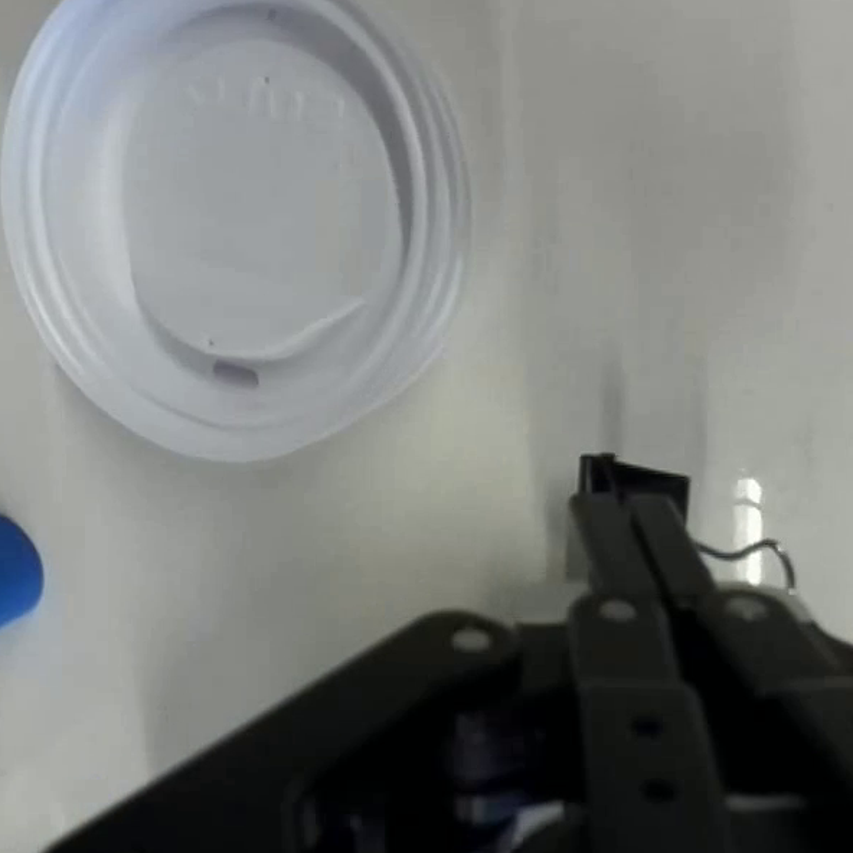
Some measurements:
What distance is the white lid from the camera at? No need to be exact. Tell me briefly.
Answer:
Approximately 0.21 meters.
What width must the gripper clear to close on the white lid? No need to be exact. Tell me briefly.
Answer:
About 0.10 meters.
